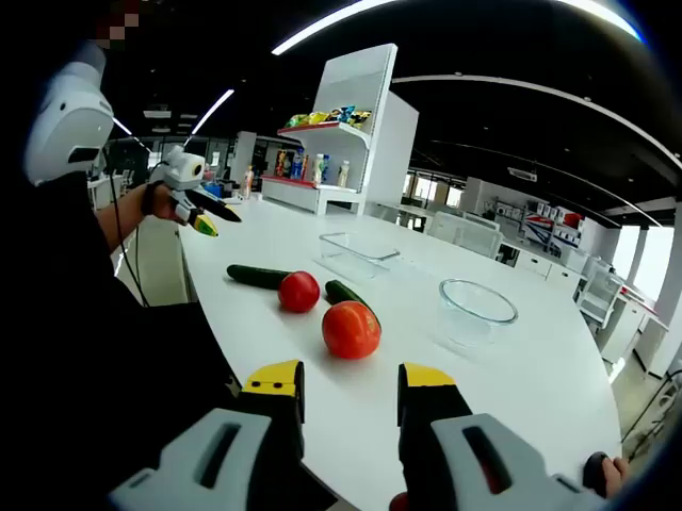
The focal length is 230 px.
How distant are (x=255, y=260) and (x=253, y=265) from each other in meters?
0.03

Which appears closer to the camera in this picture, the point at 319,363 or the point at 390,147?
the point at 319,363

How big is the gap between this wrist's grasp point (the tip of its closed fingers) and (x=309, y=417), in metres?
0.14

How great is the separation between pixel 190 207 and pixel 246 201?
1.07m

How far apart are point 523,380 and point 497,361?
0.07 m

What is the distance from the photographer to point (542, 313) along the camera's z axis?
519 millimetres

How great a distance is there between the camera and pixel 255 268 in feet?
1.33

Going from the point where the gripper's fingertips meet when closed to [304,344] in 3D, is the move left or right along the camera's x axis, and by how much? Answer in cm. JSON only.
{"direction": "left", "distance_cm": 8.1}

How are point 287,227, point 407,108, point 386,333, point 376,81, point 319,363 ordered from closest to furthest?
point 319,363, point 386,333, point 287,227, point 376,81, point 407,108

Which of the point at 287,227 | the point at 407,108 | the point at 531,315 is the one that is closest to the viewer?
the point at 531,315

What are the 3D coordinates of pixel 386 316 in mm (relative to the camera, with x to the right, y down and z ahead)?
(59, 112, 401)

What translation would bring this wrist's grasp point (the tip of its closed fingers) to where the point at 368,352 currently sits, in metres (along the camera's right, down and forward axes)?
(0.006, 0.065, 0.134)

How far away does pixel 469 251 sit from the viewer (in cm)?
111.1

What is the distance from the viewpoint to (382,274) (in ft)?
1.95

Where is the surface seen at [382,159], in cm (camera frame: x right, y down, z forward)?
(42.8, -149.6, 321.1)

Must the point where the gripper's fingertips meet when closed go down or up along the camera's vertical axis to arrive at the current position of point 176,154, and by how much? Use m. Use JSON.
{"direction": "up", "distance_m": 0.245}

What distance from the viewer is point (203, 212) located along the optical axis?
313mm

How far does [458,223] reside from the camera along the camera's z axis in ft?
4.12

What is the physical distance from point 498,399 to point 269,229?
0.83 meters

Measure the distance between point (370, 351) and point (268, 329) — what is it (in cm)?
15.3

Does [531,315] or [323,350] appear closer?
[323,350]

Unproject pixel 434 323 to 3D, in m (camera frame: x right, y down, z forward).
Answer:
(0.157, 0.131, 0.406)

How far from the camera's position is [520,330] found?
410 mm

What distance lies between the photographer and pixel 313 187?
3.937 ft

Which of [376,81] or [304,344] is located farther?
[376,81]

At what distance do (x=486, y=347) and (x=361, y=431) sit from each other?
0.29 metres

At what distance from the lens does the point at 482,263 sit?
36.62 inches
